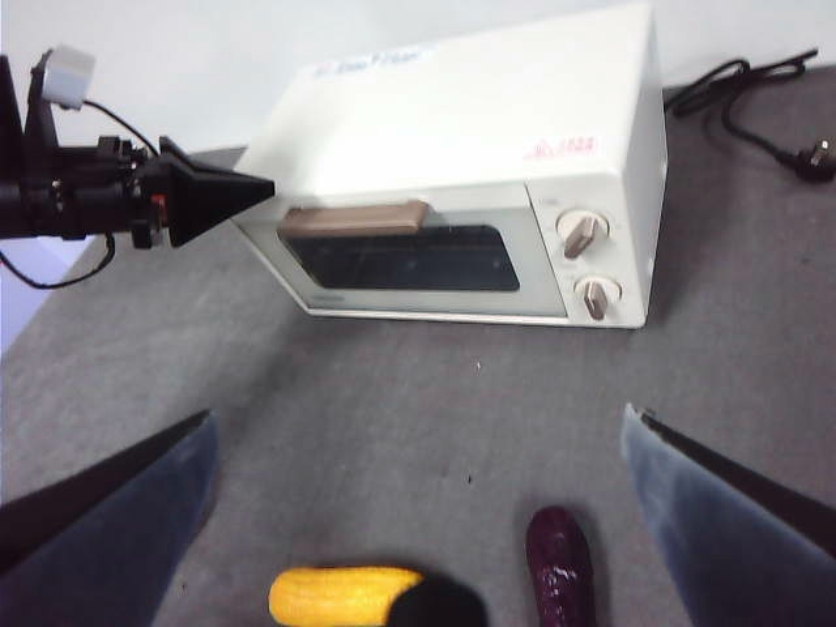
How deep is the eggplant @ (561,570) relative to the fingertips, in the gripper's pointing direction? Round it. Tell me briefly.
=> The axial distance from the jaws to the eggplant @ (561,570) is 19 cm.
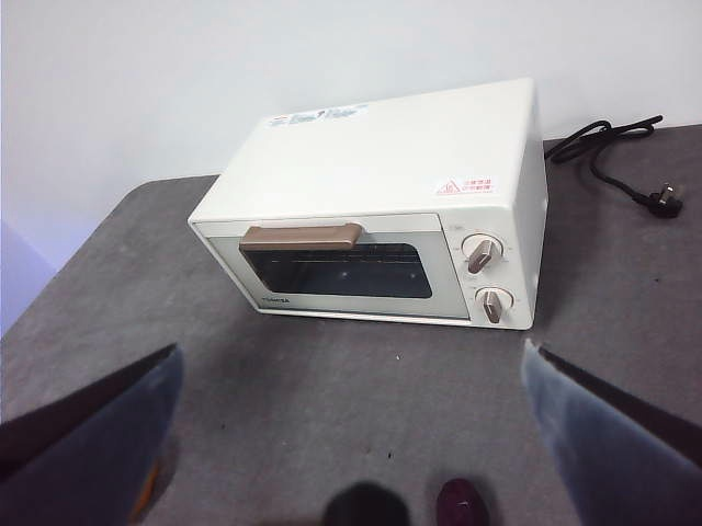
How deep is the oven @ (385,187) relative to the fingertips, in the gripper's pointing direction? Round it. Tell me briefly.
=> The axial distance from the jaws to the oven @ (385,187) is 35 cm.
